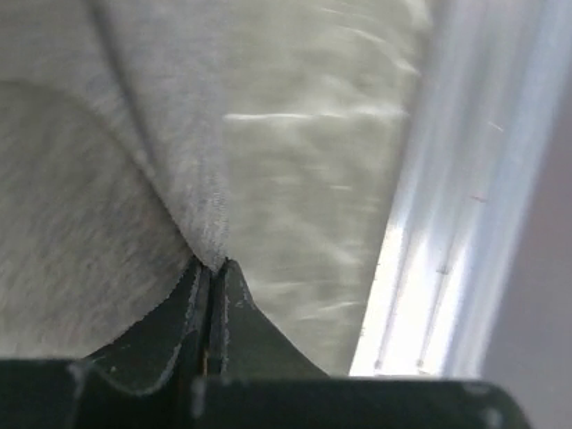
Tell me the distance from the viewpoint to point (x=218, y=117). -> Approx. 20.4 cm
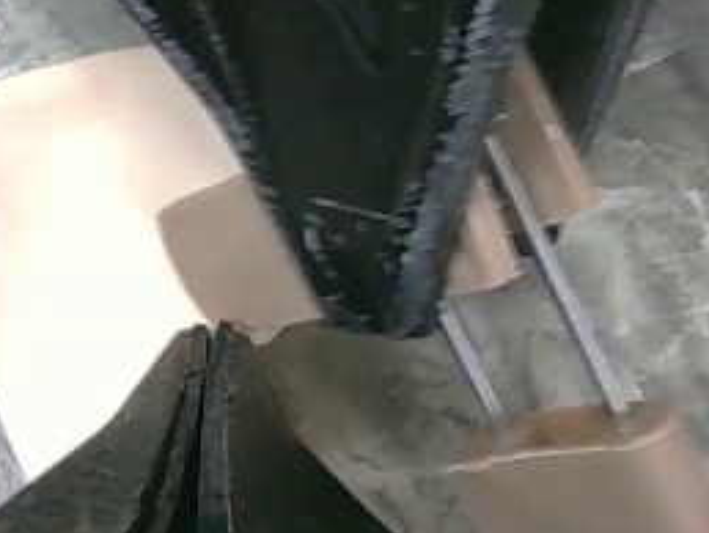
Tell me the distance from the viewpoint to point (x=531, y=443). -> Approx. 12.6 cm
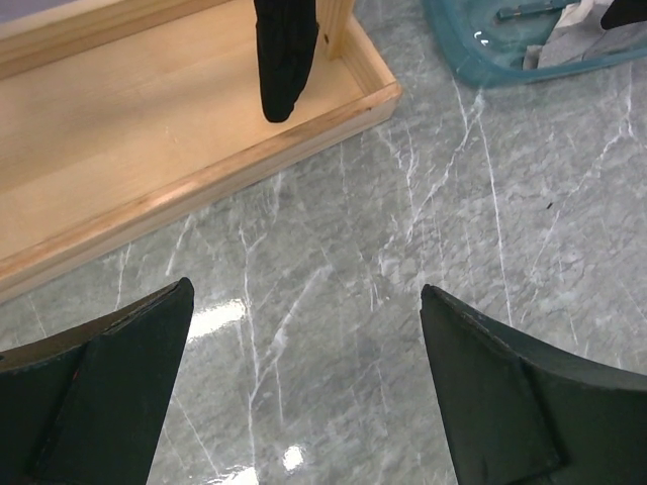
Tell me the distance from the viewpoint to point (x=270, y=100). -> Approx. 32.4 cm
